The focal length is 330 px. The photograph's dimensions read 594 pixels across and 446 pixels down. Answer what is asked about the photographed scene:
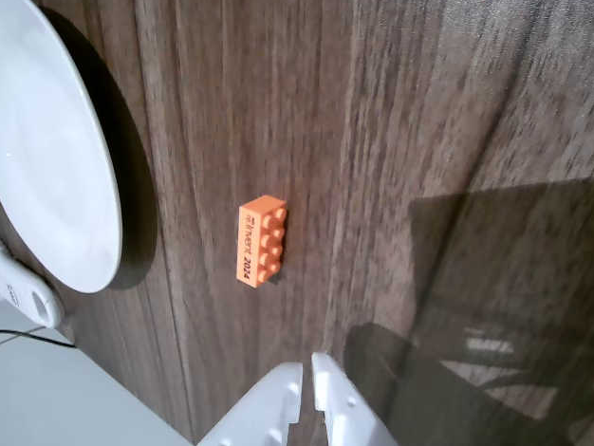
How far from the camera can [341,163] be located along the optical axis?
12.3 centimetres

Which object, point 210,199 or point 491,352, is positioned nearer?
point 491,352

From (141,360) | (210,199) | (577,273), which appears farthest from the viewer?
(141,360)

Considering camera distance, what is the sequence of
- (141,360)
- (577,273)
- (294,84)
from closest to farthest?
(577,273), (294,84), (141,360)

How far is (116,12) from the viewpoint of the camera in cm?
15.6

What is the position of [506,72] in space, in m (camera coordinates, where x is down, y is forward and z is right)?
(-0.038, 0.092, 0.053)

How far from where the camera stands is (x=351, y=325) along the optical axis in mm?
142

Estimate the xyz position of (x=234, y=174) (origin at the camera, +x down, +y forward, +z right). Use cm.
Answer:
(-2.2, 15.0, -2.8)

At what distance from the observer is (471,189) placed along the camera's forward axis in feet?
0.341

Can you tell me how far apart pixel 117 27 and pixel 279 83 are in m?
0.098

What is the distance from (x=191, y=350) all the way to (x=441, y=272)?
17.8cm

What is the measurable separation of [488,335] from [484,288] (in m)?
0.017

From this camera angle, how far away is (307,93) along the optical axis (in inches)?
4.74

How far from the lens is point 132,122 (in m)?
0.176

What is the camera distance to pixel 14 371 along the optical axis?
37.4 centimetres

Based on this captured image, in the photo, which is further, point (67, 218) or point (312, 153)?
point (67, 218)

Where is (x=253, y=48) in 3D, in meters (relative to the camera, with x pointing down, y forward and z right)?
(-0.064, 0.126, -0.016)

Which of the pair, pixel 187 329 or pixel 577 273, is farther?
pixel 187 329

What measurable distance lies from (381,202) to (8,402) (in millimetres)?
486

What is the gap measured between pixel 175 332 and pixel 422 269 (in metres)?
0.179

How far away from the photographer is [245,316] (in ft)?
0.585

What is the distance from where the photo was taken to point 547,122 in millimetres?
90

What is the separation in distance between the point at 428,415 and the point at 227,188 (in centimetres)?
13.1
